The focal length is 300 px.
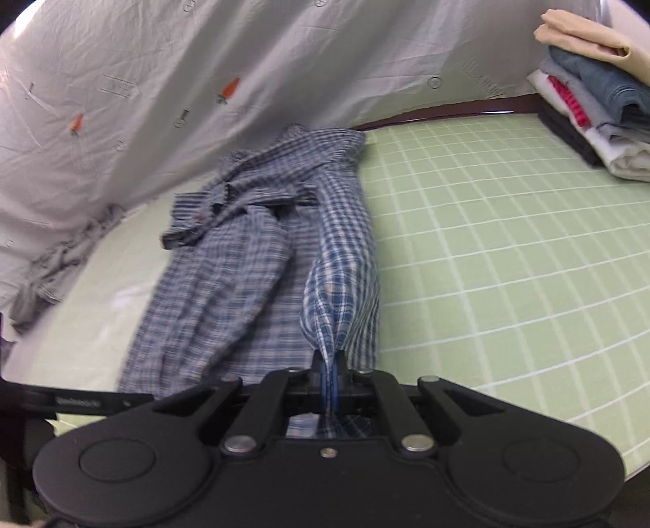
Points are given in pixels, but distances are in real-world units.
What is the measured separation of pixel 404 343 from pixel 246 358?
140mm

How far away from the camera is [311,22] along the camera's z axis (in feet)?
1.340

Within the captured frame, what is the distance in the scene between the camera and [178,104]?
1.719 ft

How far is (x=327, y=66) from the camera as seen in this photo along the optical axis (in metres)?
0.478

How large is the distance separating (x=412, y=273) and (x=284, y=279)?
0.438 feet

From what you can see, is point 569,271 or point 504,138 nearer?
point 569,271

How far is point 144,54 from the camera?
1.377 ft

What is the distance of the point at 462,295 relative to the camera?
0.833ft

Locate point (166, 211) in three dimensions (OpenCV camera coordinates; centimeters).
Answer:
(-36.5, -15.6, 59.0)

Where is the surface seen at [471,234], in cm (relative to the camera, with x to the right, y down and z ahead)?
(15.0, -5.1, 30.0)

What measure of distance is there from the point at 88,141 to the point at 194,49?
38.6 centimetres

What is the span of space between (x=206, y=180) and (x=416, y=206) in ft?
1.666

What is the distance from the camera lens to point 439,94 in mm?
492

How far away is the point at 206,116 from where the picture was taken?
0.561 m

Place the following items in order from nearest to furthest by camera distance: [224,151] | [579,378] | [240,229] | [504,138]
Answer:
[579,378]
[240,229]
[504,138]
[224,151]

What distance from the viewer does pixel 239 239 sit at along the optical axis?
364 mm

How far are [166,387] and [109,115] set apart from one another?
2.250 feet

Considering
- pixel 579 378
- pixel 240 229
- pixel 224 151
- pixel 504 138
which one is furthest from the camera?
pixel 224 151

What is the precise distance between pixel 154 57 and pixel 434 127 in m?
0.614

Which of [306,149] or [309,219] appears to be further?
[306,149]

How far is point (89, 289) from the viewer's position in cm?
47.8

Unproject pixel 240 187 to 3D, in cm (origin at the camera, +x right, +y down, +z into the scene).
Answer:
(-14.2, -14.7, 44.2)
